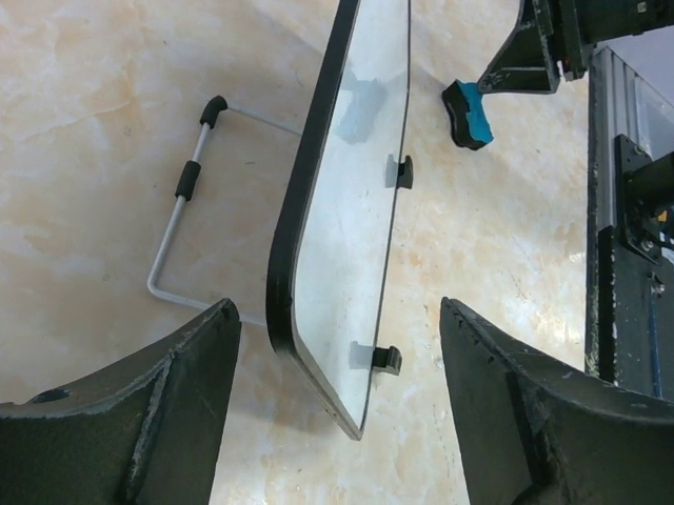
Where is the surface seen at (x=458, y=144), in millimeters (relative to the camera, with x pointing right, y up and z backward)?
(122, 108, -453)

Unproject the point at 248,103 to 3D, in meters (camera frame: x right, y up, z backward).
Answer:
(-0.068, 0.114, -0.348)

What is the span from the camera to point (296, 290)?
103mm

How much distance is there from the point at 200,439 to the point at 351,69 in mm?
111

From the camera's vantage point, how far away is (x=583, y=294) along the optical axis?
0.469 m

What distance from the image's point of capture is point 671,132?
2.436 ft

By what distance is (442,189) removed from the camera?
419mm

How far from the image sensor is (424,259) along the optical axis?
0.378 metres

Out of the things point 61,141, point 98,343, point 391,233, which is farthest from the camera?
point 391,233

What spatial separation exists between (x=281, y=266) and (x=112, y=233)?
0.207m

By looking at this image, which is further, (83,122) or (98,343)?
(83,122)

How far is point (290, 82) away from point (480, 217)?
0.213m

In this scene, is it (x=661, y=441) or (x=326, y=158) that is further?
(x=326, y=158)

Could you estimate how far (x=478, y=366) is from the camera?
0.105m

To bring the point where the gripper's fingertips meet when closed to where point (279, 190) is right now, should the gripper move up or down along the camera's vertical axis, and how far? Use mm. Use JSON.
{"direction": "up", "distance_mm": 64}

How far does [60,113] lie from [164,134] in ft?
0.201

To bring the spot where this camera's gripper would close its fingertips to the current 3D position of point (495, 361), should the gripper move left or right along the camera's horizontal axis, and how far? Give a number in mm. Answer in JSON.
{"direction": "right", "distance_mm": 32}

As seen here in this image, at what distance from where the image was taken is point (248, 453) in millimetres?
258

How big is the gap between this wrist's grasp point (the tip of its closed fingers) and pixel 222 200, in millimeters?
185

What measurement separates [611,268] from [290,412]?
0.414 meters

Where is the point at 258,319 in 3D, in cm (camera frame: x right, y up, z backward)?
(-5.0, -4.2, -29.0)

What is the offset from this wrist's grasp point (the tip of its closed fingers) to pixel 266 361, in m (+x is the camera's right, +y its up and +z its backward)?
(-0.044, -0.048, -0.133)

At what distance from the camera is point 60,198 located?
0.261 metres

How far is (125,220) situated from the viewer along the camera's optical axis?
274 mm

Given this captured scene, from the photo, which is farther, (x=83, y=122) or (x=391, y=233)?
(x=391, y=233)

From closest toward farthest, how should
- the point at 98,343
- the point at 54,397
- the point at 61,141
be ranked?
1. the point at 54,397
2. the point at 98,343
3. the point at 61,141

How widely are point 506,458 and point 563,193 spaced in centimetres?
49.9
